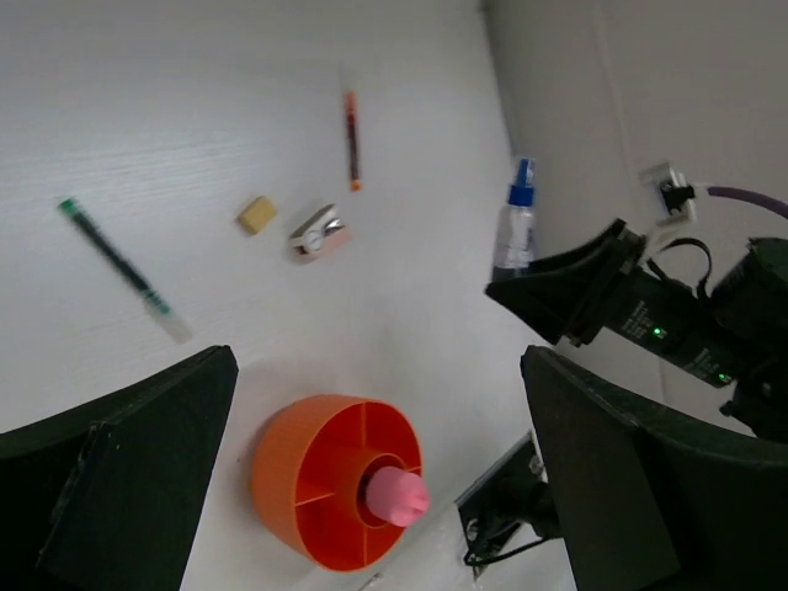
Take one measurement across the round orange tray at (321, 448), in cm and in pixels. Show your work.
Physical span ≈ 13.7 cm
Opposite edges: (308, 557), (359, 397)
Apparent span = √((359 - 308)² + (557 - 397)²) = 168 px
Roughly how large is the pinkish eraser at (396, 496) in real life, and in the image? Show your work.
Physical span ≈ 5.0 cm
Opposite edges: (369, 487), (427, 507)
Apparent span = √((427 - 369)² + (507 - 487)²) = 61 px
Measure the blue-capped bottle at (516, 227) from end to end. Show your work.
Physical span ≈ 10.1 cm
Opposite edges: (511, 278), (524, 159)
Apparent span = √((524 - 511)² + (278 - 159)²) = 120 px
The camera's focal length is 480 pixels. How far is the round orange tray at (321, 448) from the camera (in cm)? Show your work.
Depth = focal length · physical span / apparent span = 480 · 13.7 / 168 = 39.1 cm
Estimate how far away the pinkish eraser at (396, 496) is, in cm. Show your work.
Depth = focal length · physical span / apparent span = 480 · 5.0 / 61 = 39.3 cm
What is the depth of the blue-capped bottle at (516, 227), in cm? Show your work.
Depth = focal length · physical span / apparent span = 480 · 10.1 / 120 = 40.4 cm
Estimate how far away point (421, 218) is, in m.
0.63
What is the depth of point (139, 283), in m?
0.39
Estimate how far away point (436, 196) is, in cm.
65.7
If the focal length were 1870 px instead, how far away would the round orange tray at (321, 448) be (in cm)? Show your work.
Depth = focal length · physical span / apparent span = 1870 · 13.7 / 168 = 152.5 cm
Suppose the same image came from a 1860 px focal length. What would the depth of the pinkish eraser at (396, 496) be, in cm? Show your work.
Depth = focal length · physical span / apparent span = 1860 · 5.0 / 61 = 152.5 cm
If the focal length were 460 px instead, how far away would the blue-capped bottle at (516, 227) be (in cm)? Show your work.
Depth = focal length · physical span / apparent span = 460 · 10.1 / 120 = 38.7 cm
